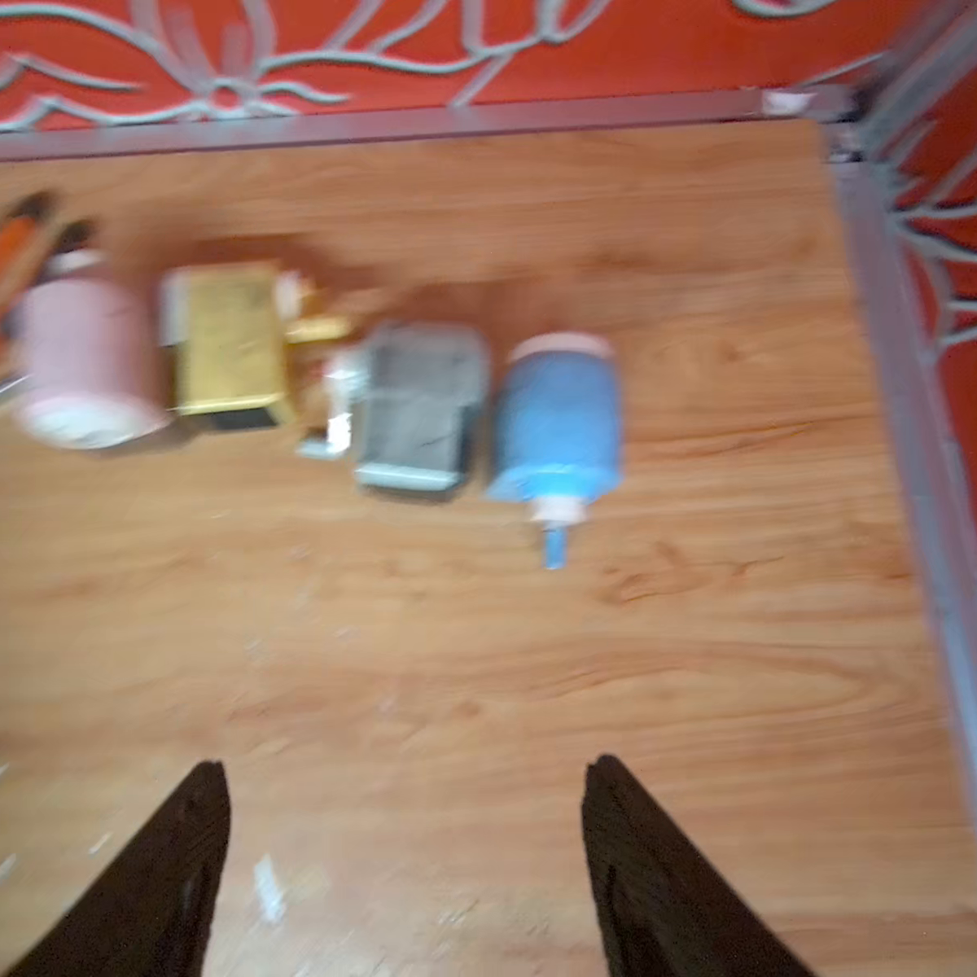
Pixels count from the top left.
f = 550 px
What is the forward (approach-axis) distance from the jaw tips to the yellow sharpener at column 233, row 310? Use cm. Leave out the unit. 23.5
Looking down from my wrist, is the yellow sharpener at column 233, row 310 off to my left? yes
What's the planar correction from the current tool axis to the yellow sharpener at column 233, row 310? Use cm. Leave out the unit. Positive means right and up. -9.7, 3.2
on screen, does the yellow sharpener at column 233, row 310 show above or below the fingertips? above
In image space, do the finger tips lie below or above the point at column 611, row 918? above
